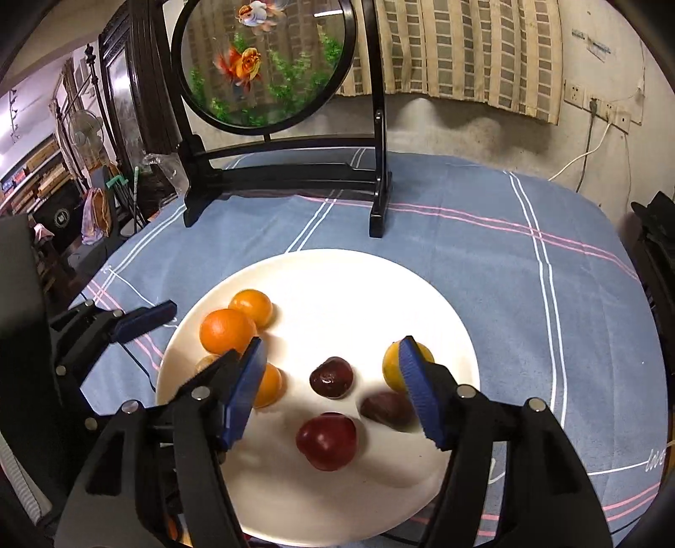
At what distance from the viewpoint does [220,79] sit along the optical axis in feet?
0.904

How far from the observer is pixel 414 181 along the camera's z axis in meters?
0.392

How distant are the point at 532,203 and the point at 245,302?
1.362ft

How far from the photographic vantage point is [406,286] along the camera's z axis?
222 millimetres

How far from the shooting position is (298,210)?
1.251 ft

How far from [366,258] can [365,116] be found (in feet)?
2.664

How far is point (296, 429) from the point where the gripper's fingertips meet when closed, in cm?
9.2

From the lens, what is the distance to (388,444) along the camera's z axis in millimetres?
150

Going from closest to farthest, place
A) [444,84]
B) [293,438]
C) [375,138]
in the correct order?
[293,438] → [375,138] → [444,84]

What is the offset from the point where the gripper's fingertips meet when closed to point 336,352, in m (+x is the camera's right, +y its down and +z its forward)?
(0.001, 0.027, 0.080)

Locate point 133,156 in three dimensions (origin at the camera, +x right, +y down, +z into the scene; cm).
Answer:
(-129.2, -76.5, 115.5)

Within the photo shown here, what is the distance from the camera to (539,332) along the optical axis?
0.597ft

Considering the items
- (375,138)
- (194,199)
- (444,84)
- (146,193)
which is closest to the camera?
(375,138)

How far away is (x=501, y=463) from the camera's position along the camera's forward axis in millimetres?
121

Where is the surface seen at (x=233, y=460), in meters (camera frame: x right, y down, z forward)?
(-0.077, 0.141, 0.149)

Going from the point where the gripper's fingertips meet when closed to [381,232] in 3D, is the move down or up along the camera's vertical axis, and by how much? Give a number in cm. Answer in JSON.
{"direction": "up", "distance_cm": 9.0}

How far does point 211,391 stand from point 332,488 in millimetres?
128

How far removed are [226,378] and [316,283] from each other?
17.4 centimetres

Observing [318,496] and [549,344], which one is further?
[549,344]

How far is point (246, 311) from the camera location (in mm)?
213

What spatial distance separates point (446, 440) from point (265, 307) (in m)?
0.186

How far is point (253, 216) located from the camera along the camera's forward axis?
383 mm

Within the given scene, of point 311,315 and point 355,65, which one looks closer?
point 311,315

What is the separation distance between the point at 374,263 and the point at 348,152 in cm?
36.1

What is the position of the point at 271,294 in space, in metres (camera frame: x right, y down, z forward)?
(-0.063, 0.019, 0.252)

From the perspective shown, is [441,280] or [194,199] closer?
[441,280]

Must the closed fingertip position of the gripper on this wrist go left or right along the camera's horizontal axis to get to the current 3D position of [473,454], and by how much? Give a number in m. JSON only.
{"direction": "right", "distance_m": 0.035}
